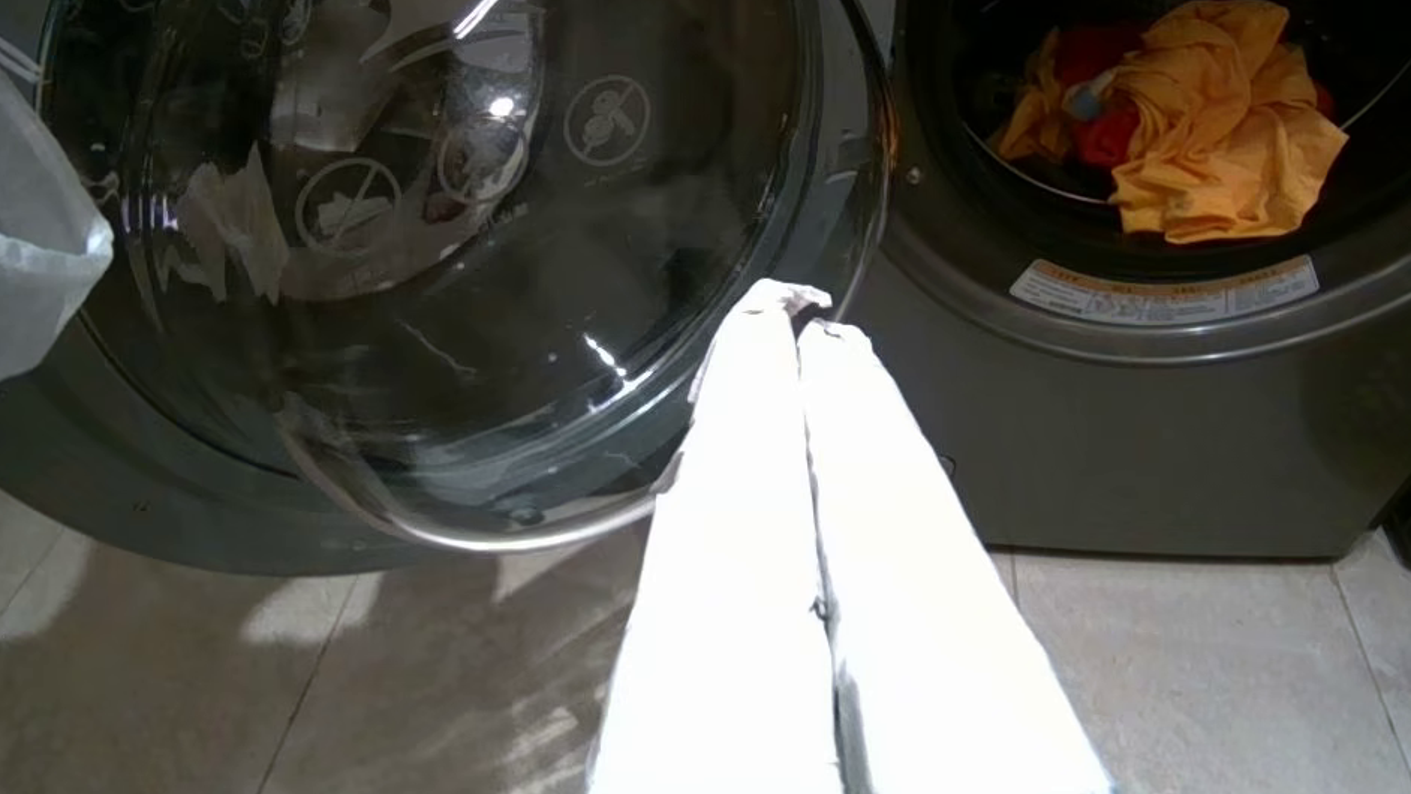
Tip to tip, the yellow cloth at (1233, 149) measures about 20.4 centimetres.
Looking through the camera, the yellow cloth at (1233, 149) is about 80.9 centimetres away.
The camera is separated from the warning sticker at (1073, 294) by 81.8 centimetres.
